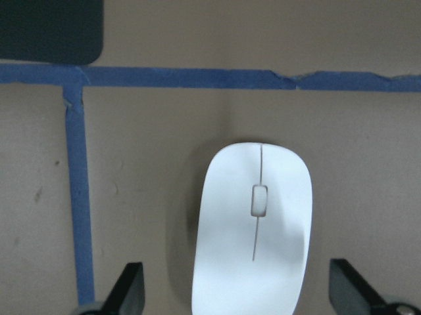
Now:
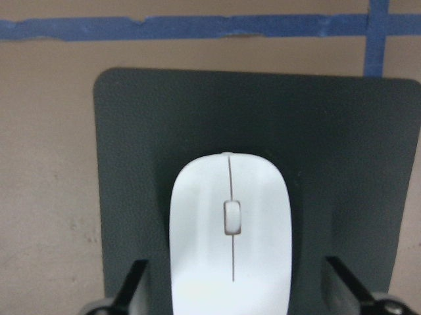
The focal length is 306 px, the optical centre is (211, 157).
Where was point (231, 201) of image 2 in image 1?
moved
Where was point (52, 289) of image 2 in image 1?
out of view
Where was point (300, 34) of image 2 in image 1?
out of view
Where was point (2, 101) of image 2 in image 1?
out of view
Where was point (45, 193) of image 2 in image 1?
out of view
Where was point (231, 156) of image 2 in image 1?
moved
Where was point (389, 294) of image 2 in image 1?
out of view
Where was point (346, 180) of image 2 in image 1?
out of view
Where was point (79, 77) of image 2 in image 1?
out of view
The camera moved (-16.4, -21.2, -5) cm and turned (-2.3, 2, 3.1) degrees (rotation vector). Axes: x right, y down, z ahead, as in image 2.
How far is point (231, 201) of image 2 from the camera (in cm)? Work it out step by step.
Same point in image 1: it moved, so can't triangulate
Depth ≈ 13.9 cm
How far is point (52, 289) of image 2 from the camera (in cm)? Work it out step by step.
Same point in image 1: out of view, so can't triangulate
Depth ≈ 16.3 cm
